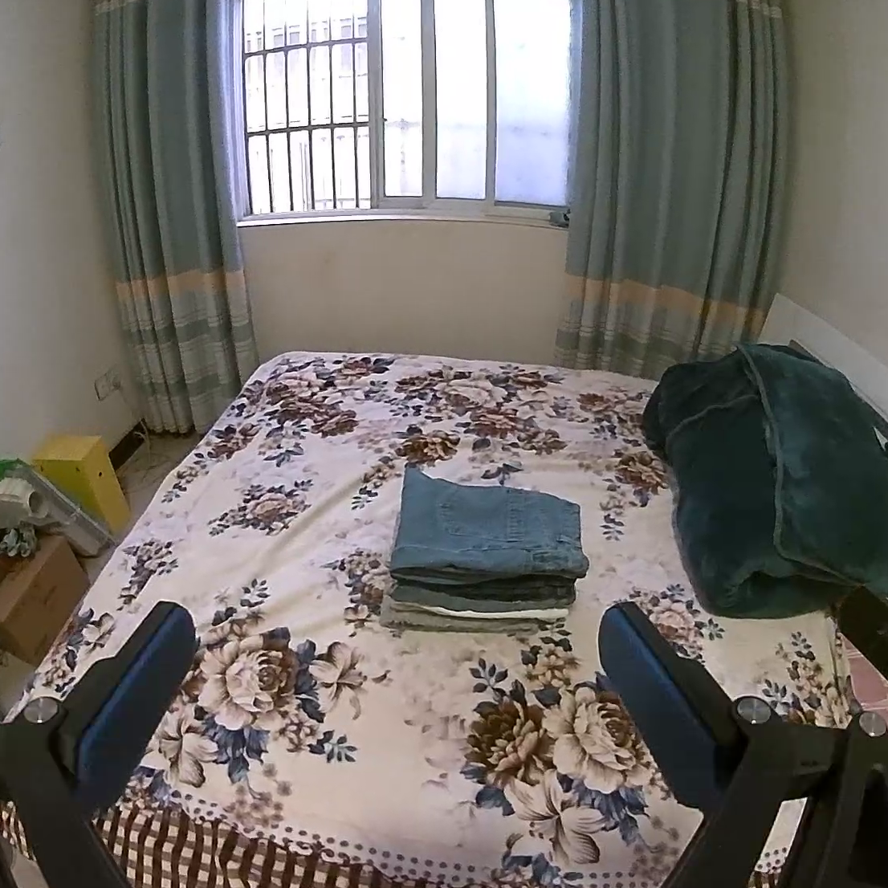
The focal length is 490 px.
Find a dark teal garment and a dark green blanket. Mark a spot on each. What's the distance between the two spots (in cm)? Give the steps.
Dark teal garment: at (472, 547), depth ≈ 73.2 cm
Dark green blanket: at (793, 504), depth ≈ 69.5 cm
Gap across the image ≈ 62.8 cm
Depth gap = 73.2 - 69.5 = 3.7 cm
Total distance = √(gap across the image² + depth gap²) = √(62.8² + 3.7²) = 62.9 cm
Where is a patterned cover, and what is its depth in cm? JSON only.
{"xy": [374, 791], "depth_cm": 57.3}
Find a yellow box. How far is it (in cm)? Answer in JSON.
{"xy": [75, 464], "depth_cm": 145.3}
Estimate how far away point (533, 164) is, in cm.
160.9
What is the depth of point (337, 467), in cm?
119.0
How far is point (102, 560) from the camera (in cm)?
148.9
